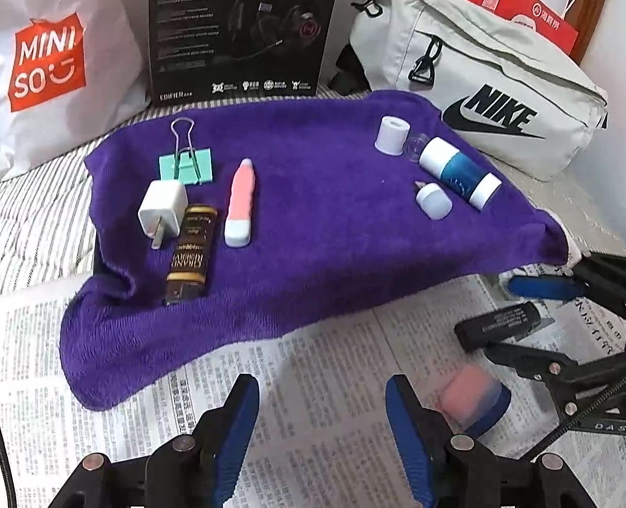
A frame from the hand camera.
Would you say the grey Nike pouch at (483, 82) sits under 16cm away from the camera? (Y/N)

N

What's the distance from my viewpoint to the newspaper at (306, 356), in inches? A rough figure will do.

6in

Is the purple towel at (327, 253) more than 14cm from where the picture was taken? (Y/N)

Y

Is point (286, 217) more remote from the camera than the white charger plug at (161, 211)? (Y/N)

Y

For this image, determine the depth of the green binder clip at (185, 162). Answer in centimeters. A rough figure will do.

23cm

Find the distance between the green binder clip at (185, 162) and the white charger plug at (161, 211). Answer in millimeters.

65mm

